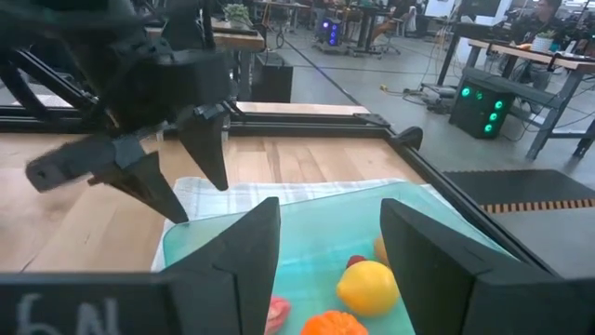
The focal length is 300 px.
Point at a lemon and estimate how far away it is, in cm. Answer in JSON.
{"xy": [369, 285], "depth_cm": 24.1}
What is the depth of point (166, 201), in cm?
24.5
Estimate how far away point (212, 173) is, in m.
0.306
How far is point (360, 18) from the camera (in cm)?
485.8
